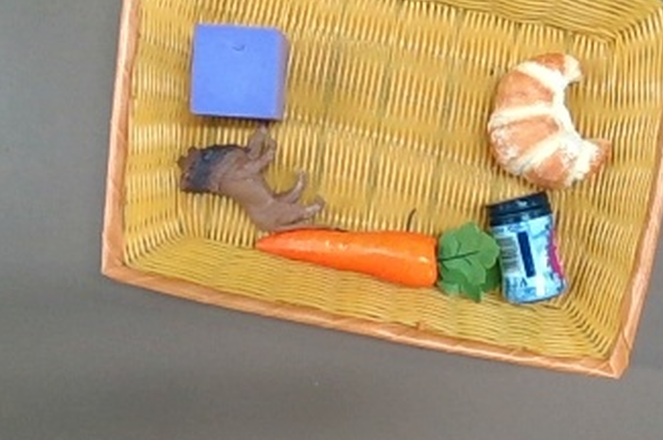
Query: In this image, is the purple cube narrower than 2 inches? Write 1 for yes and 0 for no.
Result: 0
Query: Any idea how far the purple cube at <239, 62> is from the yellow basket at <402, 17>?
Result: around 5.3 inches
